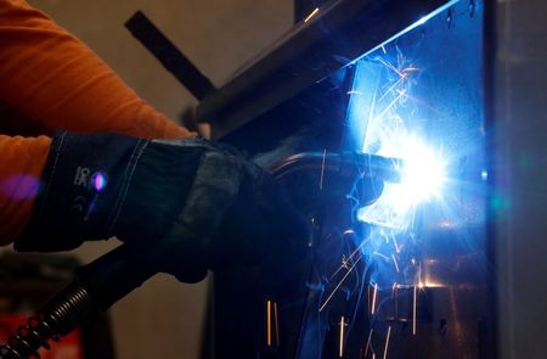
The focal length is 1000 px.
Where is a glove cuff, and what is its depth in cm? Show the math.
Pixel: (80, 190)
Opposite edges: (37, 250), (120, 135)
Size in pixels = √((120 − 37)² + (250 − 135)²) = 142 px
Physical size ≈ 12.9 cm
Distance from the camera = focal length × physical size / size in pixels = 1000 × 12.9 / 142 = 90.8 cm
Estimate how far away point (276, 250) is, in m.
0.965
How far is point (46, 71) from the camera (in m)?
1.239
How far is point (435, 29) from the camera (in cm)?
97.2
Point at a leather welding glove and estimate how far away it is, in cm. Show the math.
Pixel: (163, 203)
Opposite edges: (41, 186), (304, 223)
Size in pixels = √((304 − 41)² + (223 − 186)²) = 266 px
Physical size ≈ 24.2 cm
Distance from the camera = focal length × physical size / size in pixels = 1000 × 24.2 / 266 = 91.0 cm
